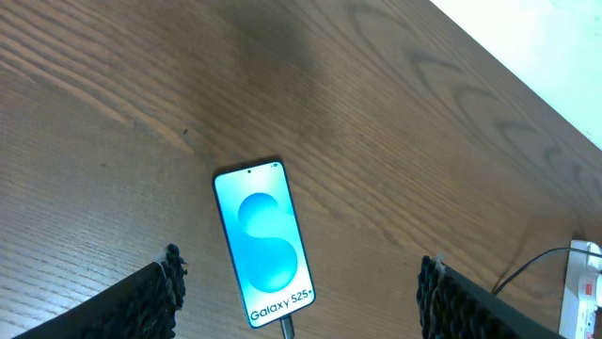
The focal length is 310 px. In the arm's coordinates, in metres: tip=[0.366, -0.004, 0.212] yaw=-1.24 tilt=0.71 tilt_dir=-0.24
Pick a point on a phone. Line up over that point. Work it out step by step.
Phone: pixel (251, 189)
Spot straight below the gripper: (203, 230)
Offset right in the image ≈ 0.042 m
Offset up in the image ≈ 0.039 m
Image right, in the arm's axes = (cos(yaw), sin(yaw)) = (cos(-1.24), sin(-1.24)) = (0.325, -0.946)
Image up, in the arm's axes = (-sin(yaw), cos(yaw)) = (0.946, 0.325)
Move = offset right · image right + offset up · image up = 0.042 · (0.325, -0.946) + 0.039 · (0.946, 0.325) = (0.051, -0.027) m
Target = tip + move = (0.366, -0.004) + (0.051, -0.027) = (0.417, -0.031) m
Distance to move = √(0.051² + (-0.027)²) = 0.058 m
Already lined up (within 0.02 m)? 0.058 ≥ 0.02, so no
